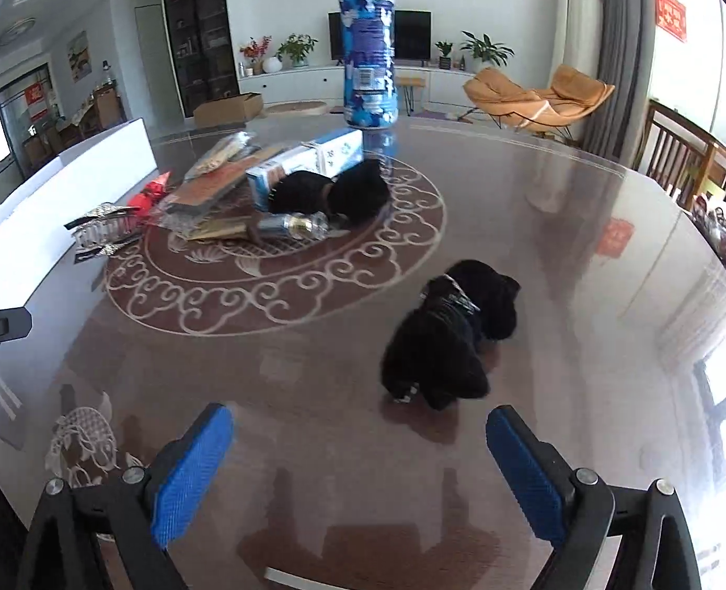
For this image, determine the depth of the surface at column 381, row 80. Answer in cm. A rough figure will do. 40 cm.
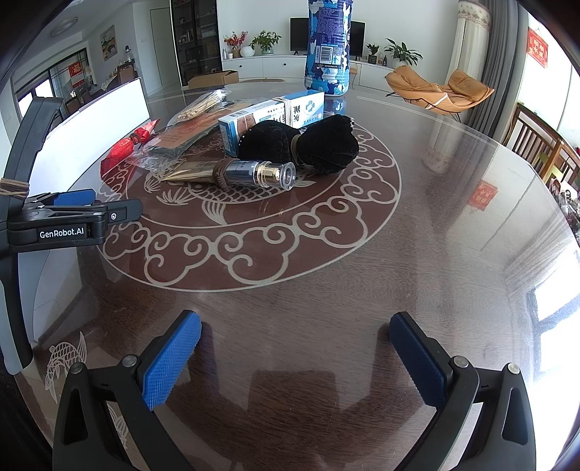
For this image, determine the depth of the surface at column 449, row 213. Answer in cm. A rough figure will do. 17 cm.
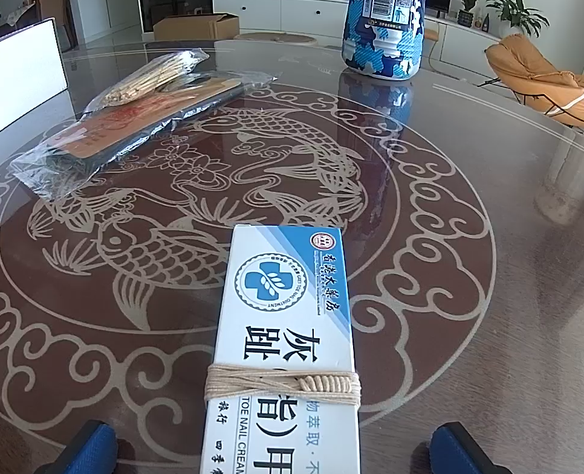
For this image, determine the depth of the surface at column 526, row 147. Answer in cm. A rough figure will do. 30 cm.
